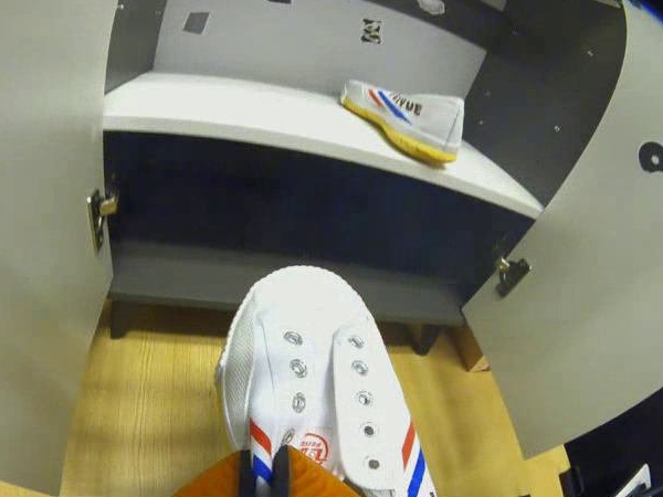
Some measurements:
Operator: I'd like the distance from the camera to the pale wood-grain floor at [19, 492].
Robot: 0.160 m
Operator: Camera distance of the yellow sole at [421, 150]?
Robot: 0.340 m
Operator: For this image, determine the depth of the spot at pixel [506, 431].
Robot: 0.471 m
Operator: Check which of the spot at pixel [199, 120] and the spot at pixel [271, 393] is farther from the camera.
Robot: The spot at pixel [199, 120]
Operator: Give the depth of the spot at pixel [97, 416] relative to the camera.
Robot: 0.277 m
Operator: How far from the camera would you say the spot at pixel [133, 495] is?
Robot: 0.224 m
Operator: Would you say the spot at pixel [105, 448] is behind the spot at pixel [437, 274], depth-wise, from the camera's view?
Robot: No
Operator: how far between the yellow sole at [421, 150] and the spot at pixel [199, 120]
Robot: 0.212 m
